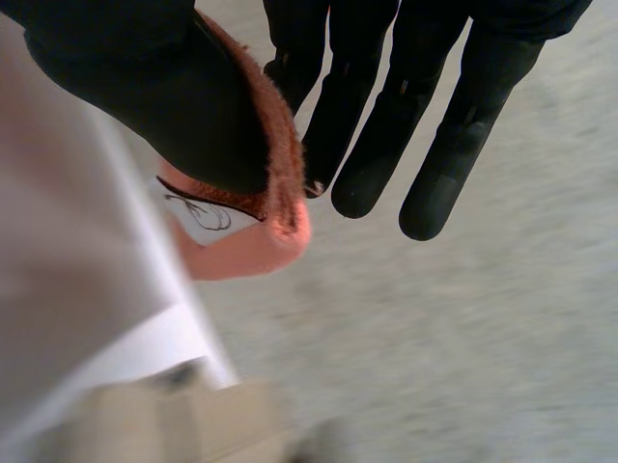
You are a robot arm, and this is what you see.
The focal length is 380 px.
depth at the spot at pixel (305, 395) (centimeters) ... 55
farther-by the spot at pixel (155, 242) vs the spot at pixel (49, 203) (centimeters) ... 18
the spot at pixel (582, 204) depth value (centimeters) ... 51
